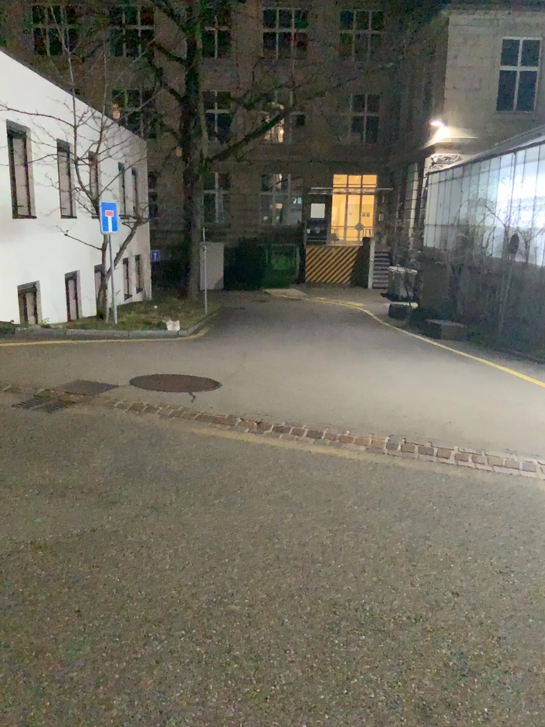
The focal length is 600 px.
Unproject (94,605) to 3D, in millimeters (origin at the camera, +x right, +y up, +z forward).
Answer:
(-776, -1088, 2637)

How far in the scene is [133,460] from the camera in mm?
4262

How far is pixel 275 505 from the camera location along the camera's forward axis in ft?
12.2

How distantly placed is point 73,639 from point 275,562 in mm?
1048

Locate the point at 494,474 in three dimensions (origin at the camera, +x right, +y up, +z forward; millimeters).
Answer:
(1596, -851, 4332)

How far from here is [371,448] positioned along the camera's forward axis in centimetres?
470

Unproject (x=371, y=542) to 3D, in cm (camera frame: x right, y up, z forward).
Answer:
(55, -103, 333)

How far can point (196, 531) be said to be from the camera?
3342 millimetres

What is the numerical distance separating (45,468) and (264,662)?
228 cm

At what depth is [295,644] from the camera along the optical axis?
2.47m

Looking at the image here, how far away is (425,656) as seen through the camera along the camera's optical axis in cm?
245

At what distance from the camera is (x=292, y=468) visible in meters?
4.30

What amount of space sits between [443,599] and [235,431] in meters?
2.39

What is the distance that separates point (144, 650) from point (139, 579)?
0.50 m

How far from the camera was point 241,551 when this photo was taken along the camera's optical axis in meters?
3.16

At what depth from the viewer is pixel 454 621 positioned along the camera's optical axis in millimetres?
2674

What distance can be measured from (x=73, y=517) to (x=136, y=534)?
41 centimetres
